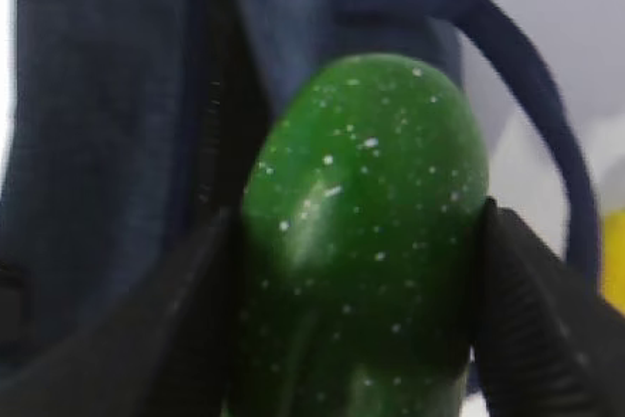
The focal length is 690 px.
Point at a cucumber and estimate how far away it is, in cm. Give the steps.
Position in the image: (363, 200)
Opposite edges: (244, 259), (467, 280)
Size in the image = √((467 − 244)² + (280 − 259)²) = 224 px
Real size ≈ 3.4 cm
Depth = focal length × real size / size in the image = 690 × 3.4 / 224 = 10.5 cm
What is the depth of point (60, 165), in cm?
20.1
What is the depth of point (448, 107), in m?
0.107
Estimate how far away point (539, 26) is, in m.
0.334
